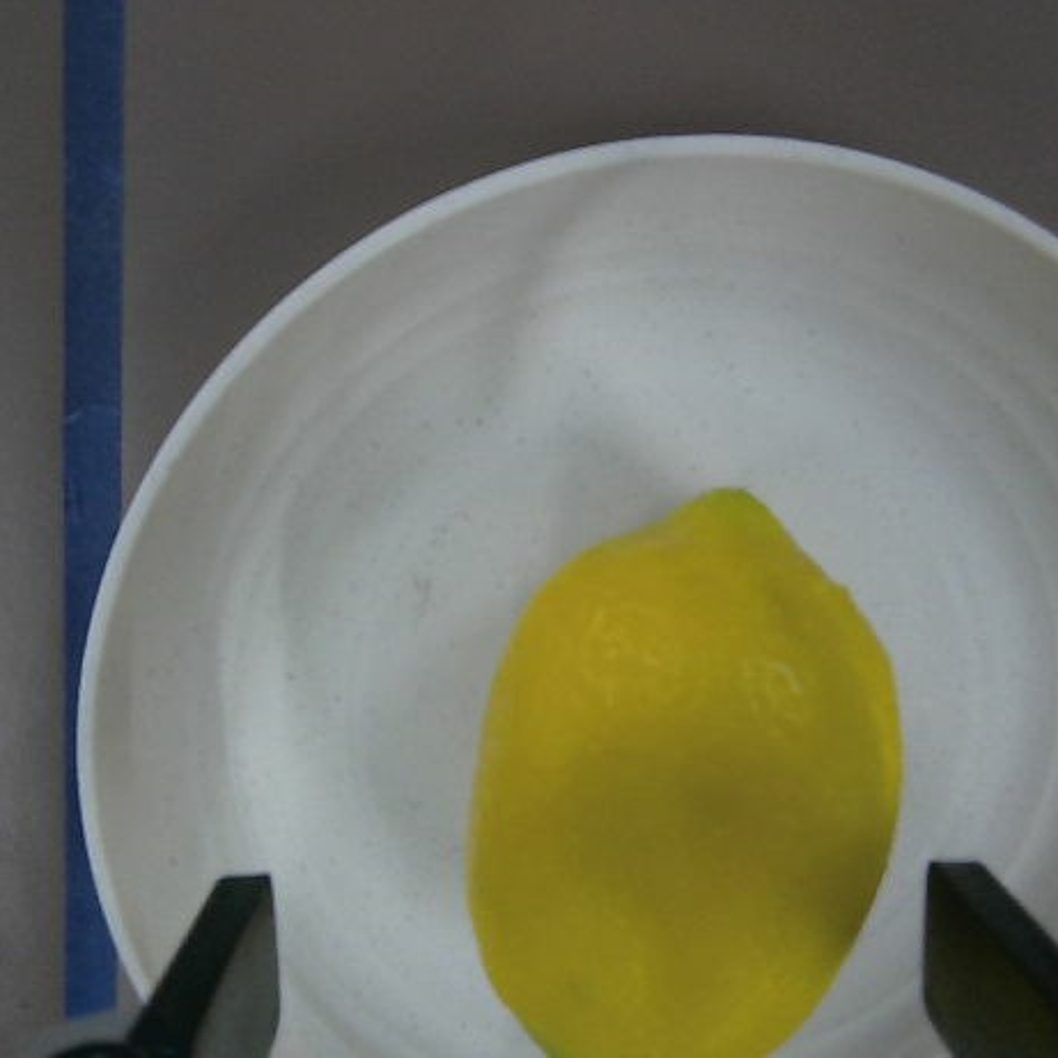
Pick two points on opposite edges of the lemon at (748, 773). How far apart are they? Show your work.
Real size ≈ 5.9 cm
Edges: (476, 773), (903, 773)
Size in the image = 903 − 476 = 427 px
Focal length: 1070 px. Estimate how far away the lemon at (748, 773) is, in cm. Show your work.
Distance = focal length × real size / size in the image = 1070 × 5.9 / 427 = 14.8 cm
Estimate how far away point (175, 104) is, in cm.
17.8
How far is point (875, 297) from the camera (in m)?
0.175
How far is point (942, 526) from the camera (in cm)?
18.9
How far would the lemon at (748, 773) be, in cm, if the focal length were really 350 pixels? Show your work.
Distance = focal length × real size / size in the image = 350 × 5.9 / 427 = 4.8 cm
